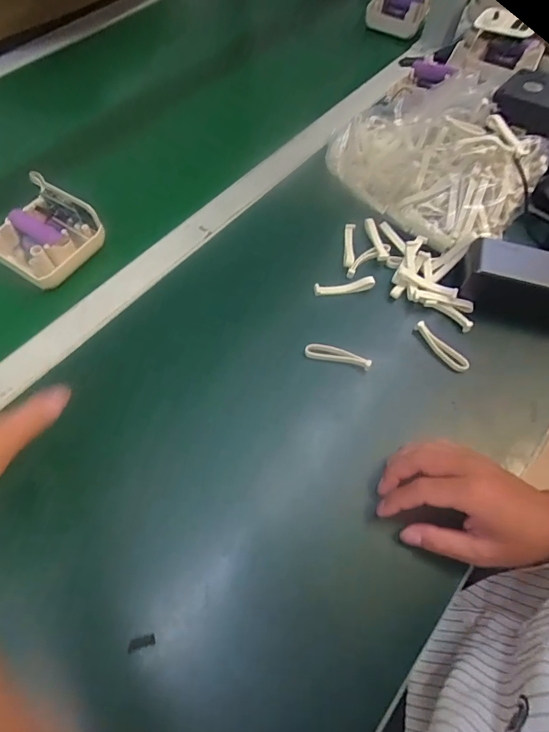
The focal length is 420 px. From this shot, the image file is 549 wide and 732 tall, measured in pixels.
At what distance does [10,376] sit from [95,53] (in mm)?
621

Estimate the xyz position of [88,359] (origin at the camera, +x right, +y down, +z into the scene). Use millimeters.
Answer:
(-187, -7, 423)

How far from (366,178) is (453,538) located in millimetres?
406

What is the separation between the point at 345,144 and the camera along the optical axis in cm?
53.7

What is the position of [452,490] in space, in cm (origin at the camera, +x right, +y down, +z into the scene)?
(13.6, 9.5, 32.7)

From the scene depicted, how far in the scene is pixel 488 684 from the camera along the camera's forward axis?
29.0cm

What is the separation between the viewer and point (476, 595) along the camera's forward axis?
42.6 cm

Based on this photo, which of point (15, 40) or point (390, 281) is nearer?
point (390, 281)

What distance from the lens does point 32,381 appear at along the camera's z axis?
396 mm

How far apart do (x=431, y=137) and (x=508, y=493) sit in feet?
1.414

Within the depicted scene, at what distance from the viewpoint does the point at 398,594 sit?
0.426m

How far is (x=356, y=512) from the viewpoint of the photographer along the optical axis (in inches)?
18.78

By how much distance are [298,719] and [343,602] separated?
10.6 centimetres

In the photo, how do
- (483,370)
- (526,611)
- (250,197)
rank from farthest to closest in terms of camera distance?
(250,197) > (483,370) > (526,611)

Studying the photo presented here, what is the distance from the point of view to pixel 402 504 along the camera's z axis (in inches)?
13.30

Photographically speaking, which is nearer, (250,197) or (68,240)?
(68,240)

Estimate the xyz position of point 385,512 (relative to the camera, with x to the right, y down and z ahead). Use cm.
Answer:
(8.9, 11.8, 34.5)

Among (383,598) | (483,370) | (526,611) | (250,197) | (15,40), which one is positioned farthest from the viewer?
(15,40)

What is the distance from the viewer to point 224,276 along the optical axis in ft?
1.565

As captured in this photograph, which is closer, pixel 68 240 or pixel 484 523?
pixel 484 523

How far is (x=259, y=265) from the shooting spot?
1.613 ft

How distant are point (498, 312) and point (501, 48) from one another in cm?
45.0

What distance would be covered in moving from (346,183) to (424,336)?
0.702 feet
